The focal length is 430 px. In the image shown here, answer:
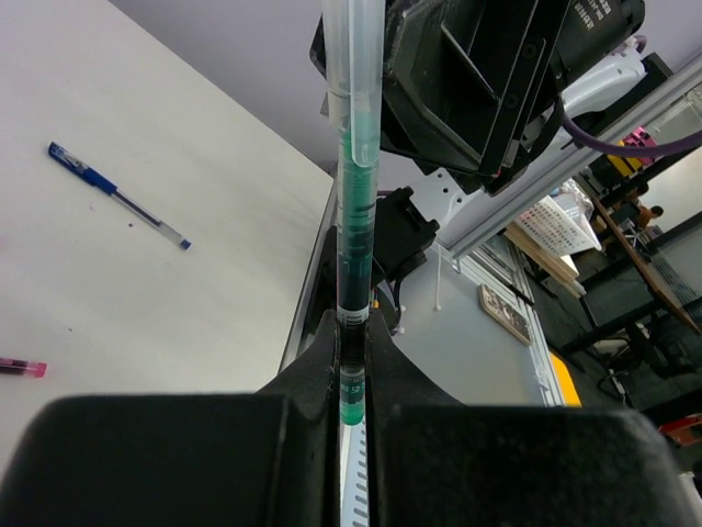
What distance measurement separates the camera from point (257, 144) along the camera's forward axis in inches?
24.94

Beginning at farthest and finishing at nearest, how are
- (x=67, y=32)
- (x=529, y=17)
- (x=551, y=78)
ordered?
1. (x=67, y=32)
2. (x=551, y=78)
3. (x=529, y=17)

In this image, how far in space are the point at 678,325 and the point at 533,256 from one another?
11.947 ft

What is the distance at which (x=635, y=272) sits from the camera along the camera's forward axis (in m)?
4.073

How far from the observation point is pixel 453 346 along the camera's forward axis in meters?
0.669

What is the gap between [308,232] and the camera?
0.592 metres

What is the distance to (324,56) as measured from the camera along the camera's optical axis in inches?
3.51

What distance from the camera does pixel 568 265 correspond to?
46.07 inches

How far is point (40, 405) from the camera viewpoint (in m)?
0.274

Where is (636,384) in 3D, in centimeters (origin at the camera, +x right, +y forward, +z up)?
(260.8, 396.9, -111.4)

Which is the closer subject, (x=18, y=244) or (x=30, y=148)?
(x=18, y=244)

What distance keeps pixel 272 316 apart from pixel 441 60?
373 millimetres

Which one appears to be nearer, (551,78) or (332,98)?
(332,98)

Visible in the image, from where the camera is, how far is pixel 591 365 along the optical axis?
3.843 metres

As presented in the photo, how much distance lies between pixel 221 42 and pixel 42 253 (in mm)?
485

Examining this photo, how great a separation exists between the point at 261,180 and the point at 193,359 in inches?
11.61

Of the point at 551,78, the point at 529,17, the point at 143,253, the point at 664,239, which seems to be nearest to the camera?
the point at 529,17

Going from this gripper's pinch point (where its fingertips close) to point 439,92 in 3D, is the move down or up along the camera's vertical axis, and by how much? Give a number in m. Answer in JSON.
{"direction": "up", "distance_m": 0.070}

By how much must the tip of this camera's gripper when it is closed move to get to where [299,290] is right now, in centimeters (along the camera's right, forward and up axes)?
(-6.6, 36.1, -1.1)

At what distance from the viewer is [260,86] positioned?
711mm

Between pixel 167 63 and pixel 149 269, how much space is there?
36.9 cm

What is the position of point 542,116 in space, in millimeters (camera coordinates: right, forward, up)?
(123, 284, 99)

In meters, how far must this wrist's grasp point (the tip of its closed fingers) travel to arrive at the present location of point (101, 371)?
0.253

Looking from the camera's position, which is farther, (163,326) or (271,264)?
(271,264)

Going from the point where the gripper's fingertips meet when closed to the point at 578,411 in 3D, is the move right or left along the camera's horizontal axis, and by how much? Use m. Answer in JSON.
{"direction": "right", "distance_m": 0.019}

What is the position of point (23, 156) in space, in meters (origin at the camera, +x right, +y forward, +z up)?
(-0.289, 0.368, 0.094)

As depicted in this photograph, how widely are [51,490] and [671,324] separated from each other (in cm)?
480.0
